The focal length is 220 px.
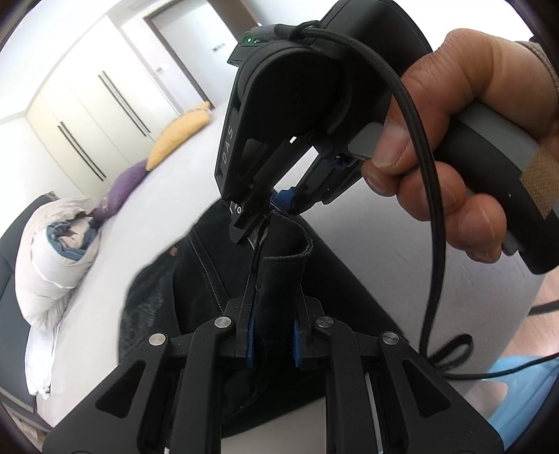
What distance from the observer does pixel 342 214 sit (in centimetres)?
21.3

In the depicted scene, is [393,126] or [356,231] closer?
[393,126]

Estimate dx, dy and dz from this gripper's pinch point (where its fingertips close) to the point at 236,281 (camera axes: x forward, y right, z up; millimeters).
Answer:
(42, -31, -13)

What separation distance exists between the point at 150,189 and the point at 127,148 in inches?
73.47

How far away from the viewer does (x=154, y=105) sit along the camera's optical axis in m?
1.85

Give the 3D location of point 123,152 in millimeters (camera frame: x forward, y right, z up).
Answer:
(1977, -1768, 843)

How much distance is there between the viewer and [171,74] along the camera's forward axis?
2114 millimetres

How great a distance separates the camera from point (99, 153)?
184.9 centimetres

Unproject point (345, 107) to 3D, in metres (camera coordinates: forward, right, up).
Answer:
(0.082, 0.032, 0.052)

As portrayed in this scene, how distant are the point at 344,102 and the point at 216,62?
391.0cm

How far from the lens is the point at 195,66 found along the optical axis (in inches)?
104.96

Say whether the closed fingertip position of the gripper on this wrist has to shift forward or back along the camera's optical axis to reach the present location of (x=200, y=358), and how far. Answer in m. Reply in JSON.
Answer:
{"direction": "back", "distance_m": 0.073}

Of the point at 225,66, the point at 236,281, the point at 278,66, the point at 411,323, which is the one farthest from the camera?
the point at 225,66

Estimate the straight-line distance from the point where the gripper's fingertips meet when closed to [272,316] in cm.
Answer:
4.7

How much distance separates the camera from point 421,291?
0.13 meters

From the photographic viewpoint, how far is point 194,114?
106.3cm

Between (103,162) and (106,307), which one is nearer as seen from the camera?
(106,307)

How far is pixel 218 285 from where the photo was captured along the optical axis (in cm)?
17.7

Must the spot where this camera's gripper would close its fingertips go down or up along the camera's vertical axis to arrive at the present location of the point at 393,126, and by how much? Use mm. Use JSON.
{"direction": "up", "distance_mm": 71}

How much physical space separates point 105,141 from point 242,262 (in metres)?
2.73

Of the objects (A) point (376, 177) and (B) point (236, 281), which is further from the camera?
(B) point (236, 281)

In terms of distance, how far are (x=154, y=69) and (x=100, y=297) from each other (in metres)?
2.94

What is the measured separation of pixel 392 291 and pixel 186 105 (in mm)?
3108

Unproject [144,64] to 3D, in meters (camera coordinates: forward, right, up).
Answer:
(1.847, -1.697, 2.095)

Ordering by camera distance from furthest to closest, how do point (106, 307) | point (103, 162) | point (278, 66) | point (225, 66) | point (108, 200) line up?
point (225, 66) > point (103, 162) > point (108, 200) > point (106, 307) > point (278, 66)

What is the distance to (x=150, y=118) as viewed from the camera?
1909 millimetres

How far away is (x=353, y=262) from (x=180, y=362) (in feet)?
0.50
